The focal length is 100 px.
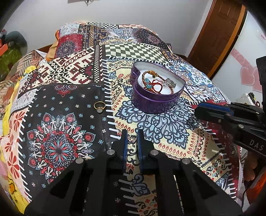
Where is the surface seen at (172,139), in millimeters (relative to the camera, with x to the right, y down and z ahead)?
(51, 42, 122)

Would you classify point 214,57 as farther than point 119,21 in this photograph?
Yes

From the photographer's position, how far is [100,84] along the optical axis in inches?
7.07

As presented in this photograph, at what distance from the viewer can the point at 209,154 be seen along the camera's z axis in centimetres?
9.9

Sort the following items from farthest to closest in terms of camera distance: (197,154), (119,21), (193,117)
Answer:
(119,21)
(193,117)
(197,154)

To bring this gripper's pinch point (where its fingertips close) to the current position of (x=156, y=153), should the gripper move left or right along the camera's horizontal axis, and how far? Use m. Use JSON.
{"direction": "right", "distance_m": 0.019}

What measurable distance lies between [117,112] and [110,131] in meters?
0.03

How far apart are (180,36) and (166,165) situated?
2.13 metres

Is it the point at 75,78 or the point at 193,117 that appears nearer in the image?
the point at 193,117

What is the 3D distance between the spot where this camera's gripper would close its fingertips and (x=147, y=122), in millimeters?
24

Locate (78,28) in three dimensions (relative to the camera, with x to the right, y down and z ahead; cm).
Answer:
(-31.4, -44.7, 39.2)

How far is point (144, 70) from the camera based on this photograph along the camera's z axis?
6.43 inches

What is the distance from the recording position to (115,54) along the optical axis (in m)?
0.24

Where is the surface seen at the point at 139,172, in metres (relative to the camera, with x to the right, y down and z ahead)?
(0.006, 0.071, 0.093)

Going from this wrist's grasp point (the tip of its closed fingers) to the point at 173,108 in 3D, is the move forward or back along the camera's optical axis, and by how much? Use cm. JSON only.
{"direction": "forward", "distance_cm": 2.9}

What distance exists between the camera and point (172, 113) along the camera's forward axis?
0.490 ft

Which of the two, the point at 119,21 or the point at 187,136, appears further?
the point at 119,21

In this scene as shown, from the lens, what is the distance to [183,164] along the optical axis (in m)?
0.06

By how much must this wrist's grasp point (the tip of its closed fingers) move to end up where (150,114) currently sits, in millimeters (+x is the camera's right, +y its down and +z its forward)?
(24, -25, 12)

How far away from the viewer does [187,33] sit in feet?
4.55

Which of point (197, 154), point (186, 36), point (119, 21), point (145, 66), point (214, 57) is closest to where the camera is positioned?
point (197, 154)

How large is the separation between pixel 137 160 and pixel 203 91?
240 mm

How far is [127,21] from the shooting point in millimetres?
1048

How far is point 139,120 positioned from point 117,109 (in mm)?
36

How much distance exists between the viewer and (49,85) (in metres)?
0.14

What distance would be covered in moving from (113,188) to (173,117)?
0.409 feet

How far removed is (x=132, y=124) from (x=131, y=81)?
0.264ft
